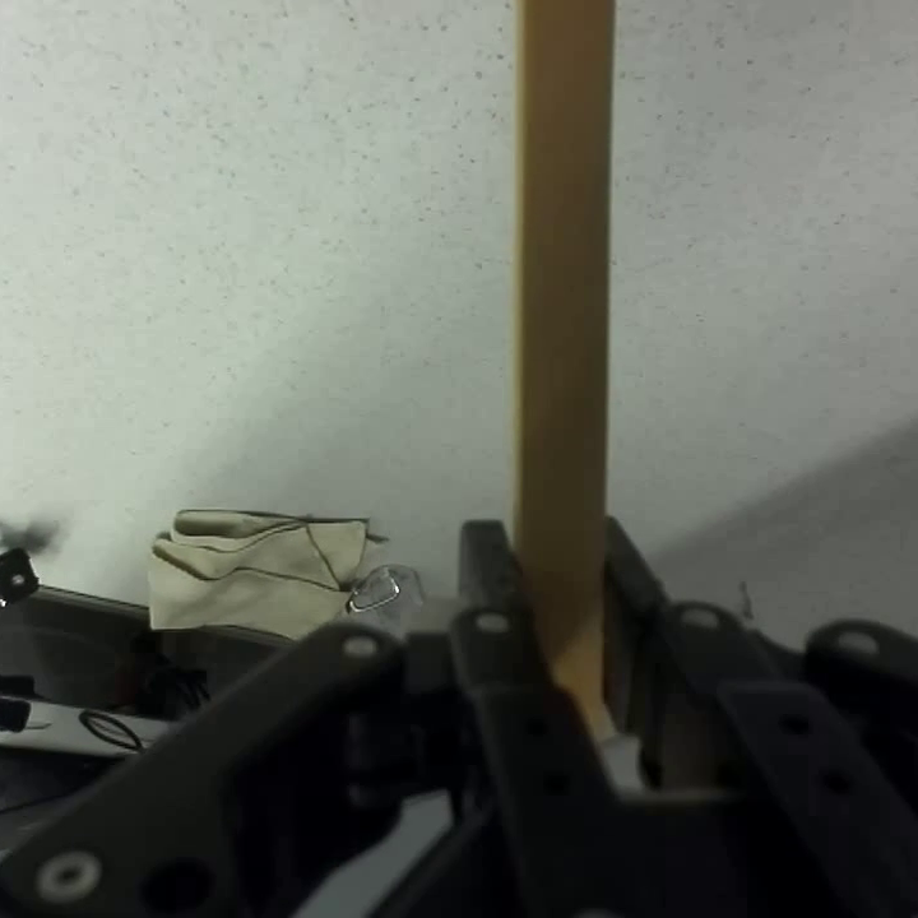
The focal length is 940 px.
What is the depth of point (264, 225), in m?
0.400
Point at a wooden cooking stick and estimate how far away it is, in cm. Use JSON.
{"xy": [583, 91], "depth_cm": 12.4}
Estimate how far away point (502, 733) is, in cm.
9.7
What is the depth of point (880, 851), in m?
0.078
